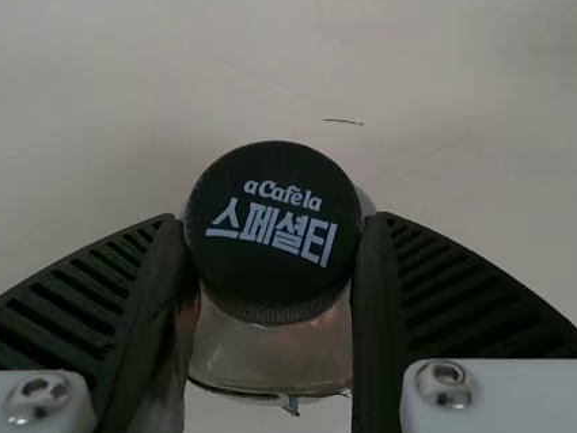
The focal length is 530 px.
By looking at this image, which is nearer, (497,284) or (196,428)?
(497,284)

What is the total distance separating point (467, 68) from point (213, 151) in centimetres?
16.2

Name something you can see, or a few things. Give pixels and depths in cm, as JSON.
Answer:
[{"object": "coffee bottle", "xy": [270, 357], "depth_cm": 12.9}]

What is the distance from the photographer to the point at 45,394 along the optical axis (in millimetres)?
70

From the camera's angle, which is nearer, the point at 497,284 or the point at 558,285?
the point at 497,284

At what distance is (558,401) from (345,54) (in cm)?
28.1

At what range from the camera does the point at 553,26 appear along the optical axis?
32.4 centimetres

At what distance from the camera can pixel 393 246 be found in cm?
11.1

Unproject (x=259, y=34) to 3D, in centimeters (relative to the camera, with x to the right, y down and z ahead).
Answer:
(-1.8, -11.3, 32.4)

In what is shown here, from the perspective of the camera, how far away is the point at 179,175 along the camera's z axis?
29.5 cm

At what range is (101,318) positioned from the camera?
0.301 ft

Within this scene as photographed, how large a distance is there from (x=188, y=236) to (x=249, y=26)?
24.2 cm

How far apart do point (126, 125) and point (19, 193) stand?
0.222 ft

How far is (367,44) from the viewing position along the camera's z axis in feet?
1.053

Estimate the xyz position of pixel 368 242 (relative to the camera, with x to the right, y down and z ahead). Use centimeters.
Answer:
(1.7, 0.5, 11.5)

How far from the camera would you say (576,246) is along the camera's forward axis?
0.914ft

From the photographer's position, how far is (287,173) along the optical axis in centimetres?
12.5

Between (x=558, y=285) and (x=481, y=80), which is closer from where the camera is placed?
(x=558, y=285)
